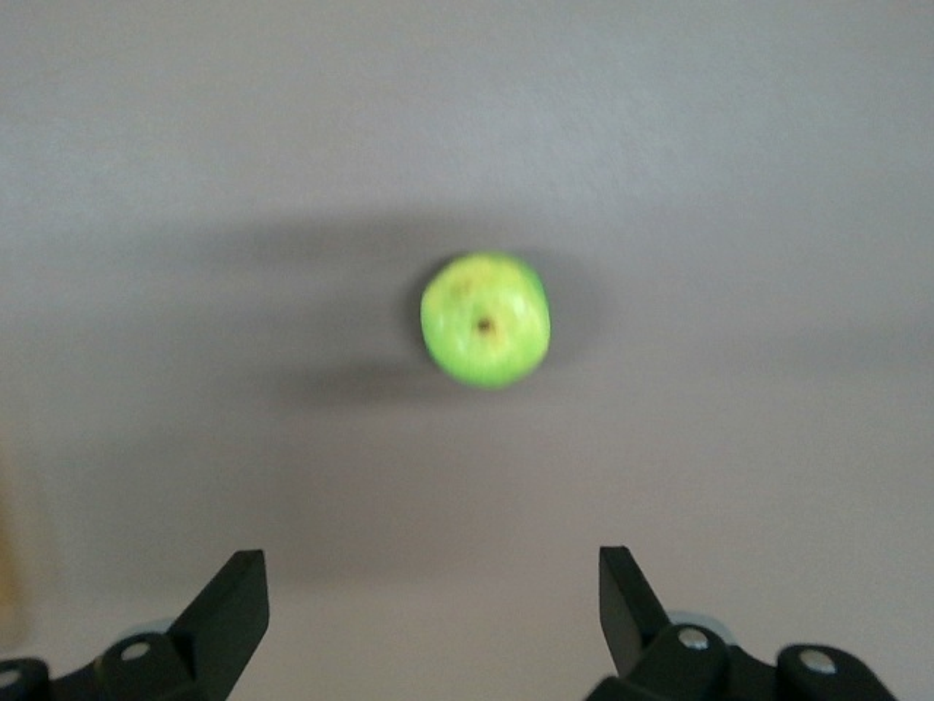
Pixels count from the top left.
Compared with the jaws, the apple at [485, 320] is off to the right.
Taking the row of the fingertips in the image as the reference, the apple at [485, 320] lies above it.
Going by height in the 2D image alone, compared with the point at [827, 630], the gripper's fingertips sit higher.
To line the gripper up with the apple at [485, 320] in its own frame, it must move 6cm up.
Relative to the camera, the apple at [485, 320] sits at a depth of 33cm.
